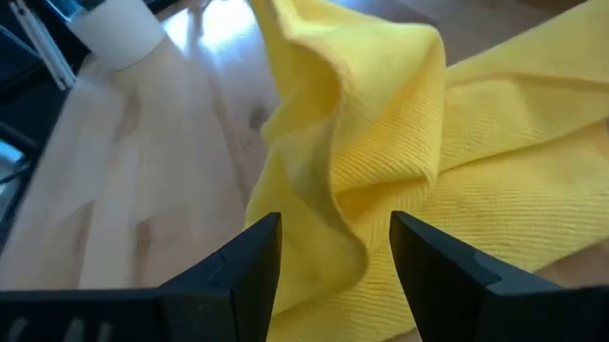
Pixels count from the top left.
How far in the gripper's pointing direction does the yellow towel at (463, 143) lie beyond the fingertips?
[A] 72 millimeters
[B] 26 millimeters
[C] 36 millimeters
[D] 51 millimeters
D
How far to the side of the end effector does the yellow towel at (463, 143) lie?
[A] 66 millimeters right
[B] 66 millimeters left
A
